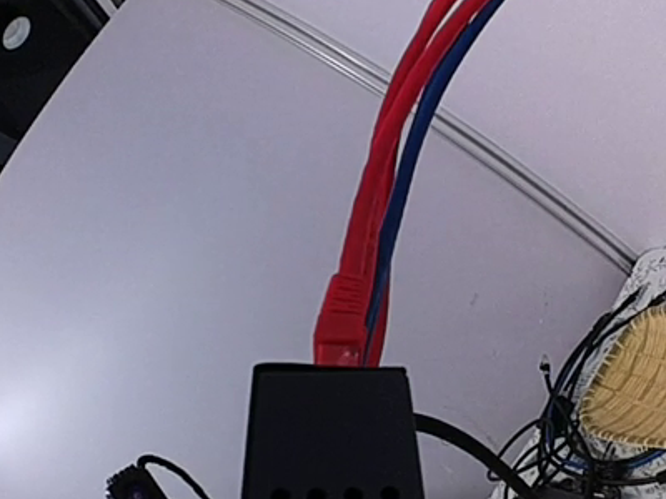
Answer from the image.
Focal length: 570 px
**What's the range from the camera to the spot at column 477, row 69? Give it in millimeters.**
665 mm

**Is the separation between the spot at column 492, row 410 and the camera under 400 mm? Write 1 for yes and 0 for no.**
0

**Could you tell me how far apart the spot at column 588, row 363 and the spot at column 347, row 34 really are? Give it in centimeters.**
58.7 cm

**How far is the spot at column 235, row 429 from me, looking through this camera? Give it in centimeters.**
80.4 cm

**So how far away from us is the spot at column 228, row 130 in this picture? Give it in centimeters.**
85.1 cm

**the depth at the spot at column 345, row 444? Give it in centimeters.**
9.0 cm

